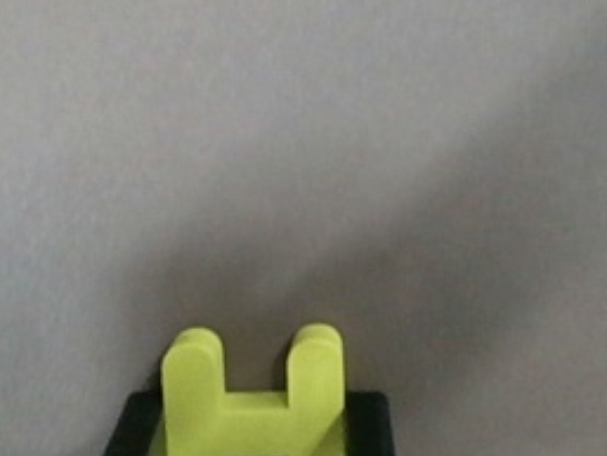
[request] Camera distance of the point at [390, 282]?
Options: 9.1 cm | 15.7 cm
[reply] 15.7 cm
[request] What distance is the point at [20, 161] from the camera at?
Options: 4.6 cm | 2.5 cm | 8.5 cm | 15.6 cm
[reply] 15.6 cm
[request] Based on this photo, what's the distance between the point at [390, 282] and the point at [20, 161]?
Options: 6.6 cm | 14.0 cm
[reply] 6.6 cm
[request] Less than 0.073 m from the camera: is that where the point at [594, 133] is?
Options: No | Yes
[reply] No
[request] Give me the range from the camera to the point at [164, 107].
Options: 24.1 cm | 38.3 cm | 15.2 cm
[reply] 15.2 cm
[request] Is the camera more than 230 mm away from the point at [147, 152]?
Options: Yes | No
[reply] No
